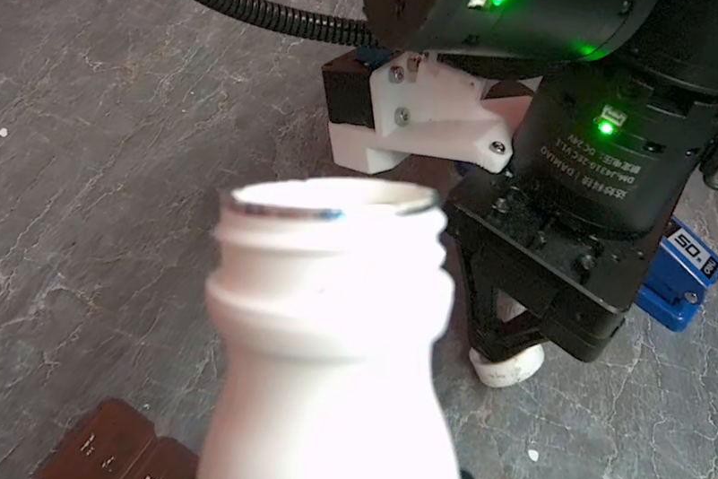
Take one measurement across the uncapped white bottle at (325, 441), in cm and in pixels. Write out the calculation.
Physical size ~ 2.9 cm
Edges: (205, 441), (451, 441)
Apparent size = 451 - 205 = 246 px
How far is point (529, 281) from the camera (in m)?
0.205
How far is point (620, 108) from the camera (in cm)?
18.3
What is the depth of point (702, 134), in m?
0.179
